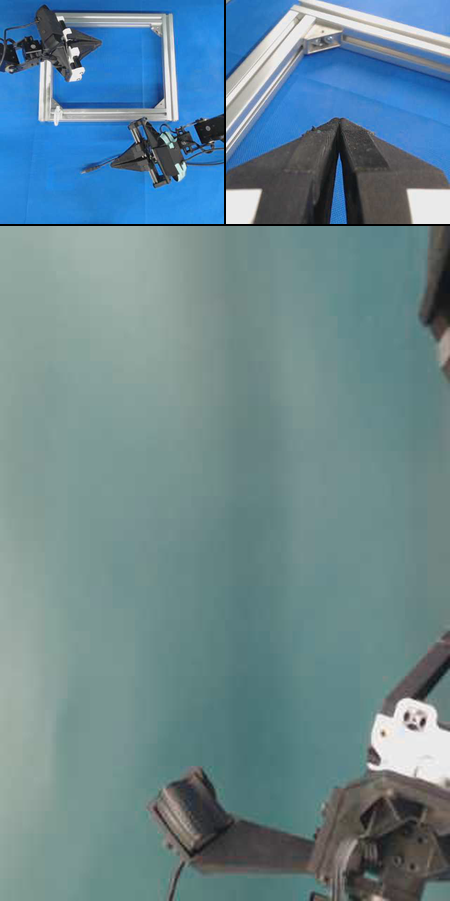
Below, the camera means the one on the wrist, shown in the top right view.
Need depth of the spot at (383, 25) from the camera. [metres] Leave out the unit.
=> 0.317
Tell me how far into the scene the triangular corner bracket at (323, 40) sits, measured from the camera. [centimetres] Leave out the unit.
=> 33.1
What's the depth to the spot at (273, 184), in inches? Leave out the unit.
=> 2.9
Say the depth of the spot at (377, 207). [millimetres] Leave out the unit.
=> 68
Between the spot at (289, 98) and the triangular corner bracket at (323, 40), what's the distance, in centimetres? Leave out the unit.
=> 7.5
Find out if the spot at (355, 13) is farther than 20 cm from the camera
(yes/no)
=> yes
